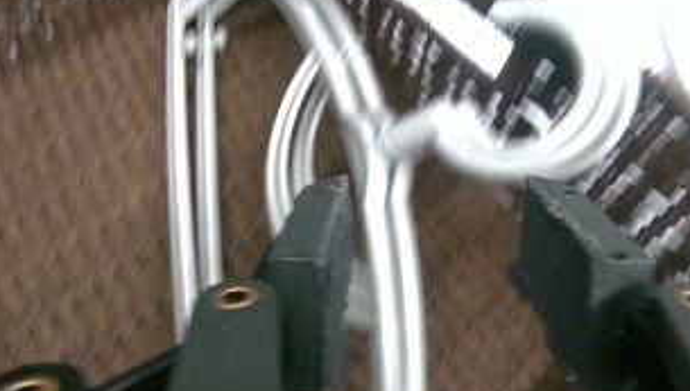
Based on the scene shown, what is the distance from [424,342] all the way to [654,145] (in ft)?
0.430

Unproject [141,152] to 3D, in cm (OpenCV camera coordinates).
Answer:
(-10.5, -2.3, 26.7)

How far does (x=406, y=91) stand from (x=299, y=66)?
66mm

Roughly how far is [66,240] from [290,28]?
16.8cm

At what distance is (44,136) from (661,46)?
391 millimetres

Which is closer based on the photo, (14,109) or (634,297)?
(634,297)

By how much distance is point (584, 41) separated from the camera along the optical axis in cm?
16.4

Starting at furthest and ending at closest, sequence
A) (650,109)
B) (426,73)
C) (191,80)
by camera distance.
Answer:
1. (191,80)
2. (426,73)
3. (650,109)

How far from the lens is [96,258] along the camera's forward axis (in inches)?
9.57

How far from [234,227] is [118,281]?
0.057 metres

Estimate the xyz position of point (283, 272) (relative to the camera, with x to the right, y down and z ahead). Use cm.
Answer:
(-0.9, 1.2, 7.6)

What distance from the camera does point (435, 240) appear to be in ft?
0.819

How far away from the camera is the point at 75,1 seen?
301 millimetres

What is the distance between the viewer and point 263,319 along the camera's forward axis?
0.067 metres

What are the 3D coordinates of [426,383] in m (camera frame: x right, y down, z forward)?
(0.038, 0.086, 0.224)

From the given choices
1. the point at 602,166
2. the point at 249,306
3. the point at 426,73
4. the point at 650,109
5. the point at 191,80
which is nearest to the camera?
the point at 249,306

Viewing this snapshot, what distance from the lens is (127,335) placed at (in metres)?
0.229

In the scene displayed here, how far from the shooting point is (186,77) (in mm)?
288

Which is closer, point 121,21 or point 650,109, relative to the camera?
point 650,109

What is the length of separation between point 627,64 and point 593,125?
0.025 m

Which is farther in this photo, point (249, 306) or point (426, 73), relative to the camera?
point (426, 73)

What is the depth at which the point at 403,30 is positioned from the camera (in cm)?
24.4

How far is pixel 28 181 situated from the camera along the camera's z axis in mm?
259
